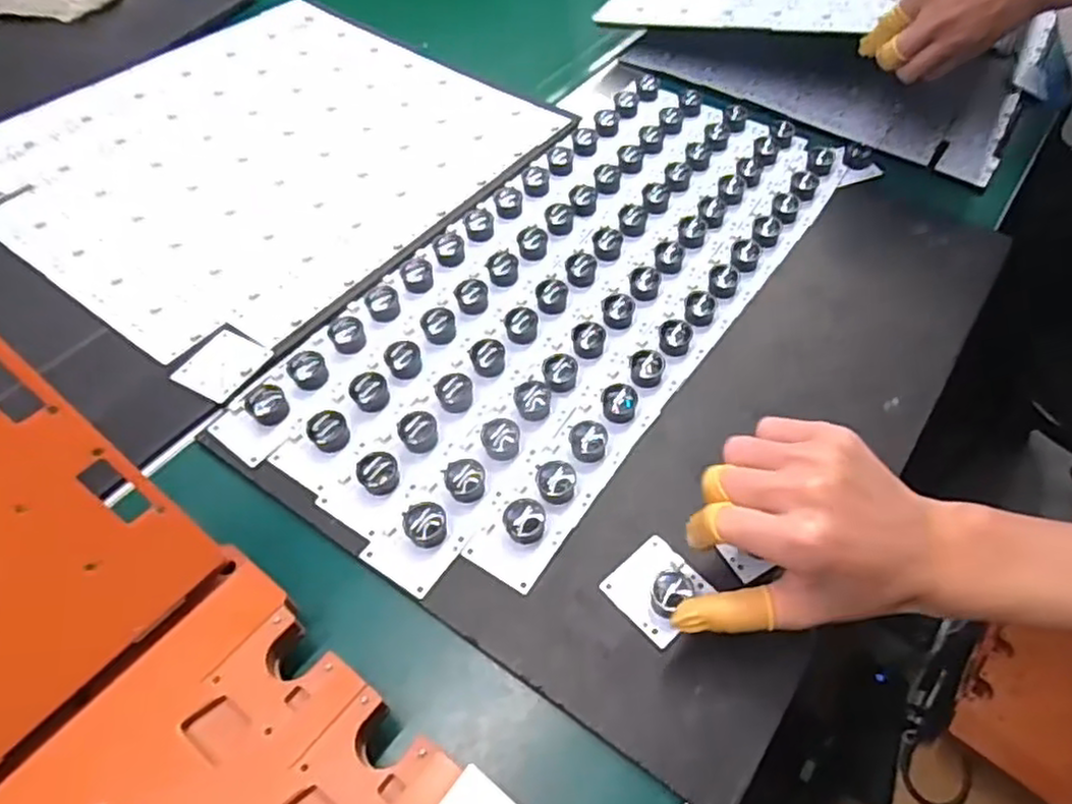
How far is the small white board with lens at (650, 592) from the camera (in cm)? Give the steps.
Endpoints: (608, 574), (674, 640)
Real size ~ 4.9 cm
Size in the image = sqrt((674 - 608)**2 + (640 - 574)**2) = 93 px
Focal length ~ 710 px
Depth = focal length * real size / size in the image = 710 * 4.9 / 93 = 37.4 cm
